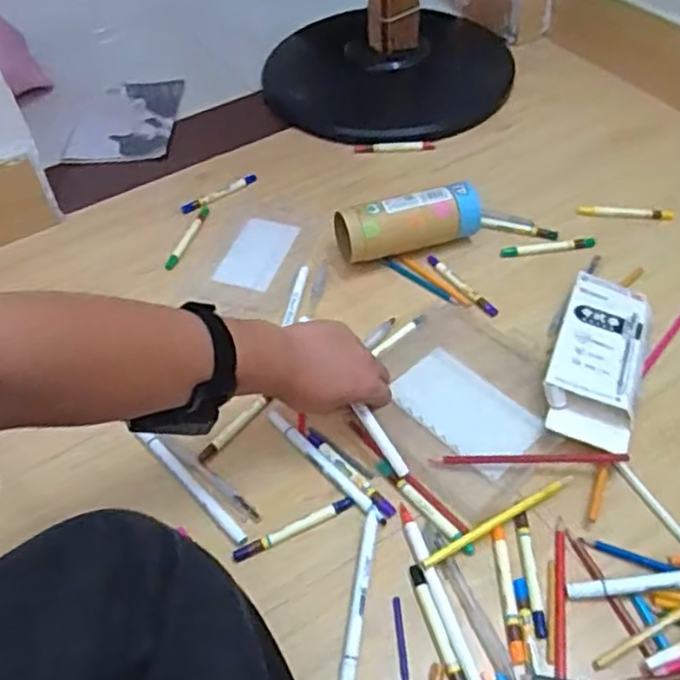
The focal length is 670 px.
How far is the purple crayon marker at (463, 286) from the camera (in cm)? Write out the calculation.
Opposite edges: (427, 257), (497, 315)
Actual span parallel to the image plane ≈ 10.0 cm
Apparent span = √((497 - 427)² + (315 - 257)²) = 91 px
Distance = focal length × actual span / apparent span = 670 × 10.0 / 91 = 73.6 cm
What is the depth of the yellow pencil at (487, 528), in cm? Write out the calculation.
Opposite edges: (421, 566), (572, 477)
Actual span parallel to the image plane ≈ 14.5 cm
Apparent span = √((572 - 421)² + (566 - 477)²) = 175 px
Distance = focal length × actual span / apparent span = 670 × 14.5 / 175 = 55.5 cm
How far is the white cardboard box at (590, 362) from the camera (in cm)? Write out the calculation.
Opposite edges: (610, 281), (579, 442)
Actual span parallel to the image plane ≈ 15.7 cm
Apparent span = √((610 - 579)² + (442 - 281)²) = 164 px
Distance = focal length × actual span / apparent span = 670 × 15.7 / 164 = 64.1 cm
